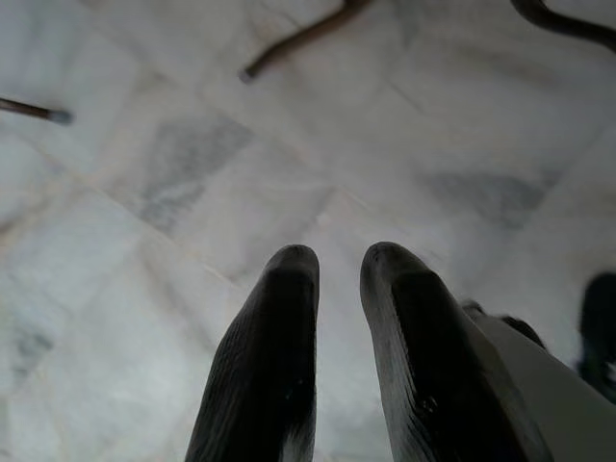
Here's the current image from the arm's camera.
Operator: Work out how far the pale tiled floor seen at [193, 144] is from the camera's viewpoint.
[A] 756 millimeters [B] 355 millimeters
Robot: A
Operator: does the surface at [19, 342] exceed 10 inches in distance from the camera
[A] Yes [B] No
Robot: A
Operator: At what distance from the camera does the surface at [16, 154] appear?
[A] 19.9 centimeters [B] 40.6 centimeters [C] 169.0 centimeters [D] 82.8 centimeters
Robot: D
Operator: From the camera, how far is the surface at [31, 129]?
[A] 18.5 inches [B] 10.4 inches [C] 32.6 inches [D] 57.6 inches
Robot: C
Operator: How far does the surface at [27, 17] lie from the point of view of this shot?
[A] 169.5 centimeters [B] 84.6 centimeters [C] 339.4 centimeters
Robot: B
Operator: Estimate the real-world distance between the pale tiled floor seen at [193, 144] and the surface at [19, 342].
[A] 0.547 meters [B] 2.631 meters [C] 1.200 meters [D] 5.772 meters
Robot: A
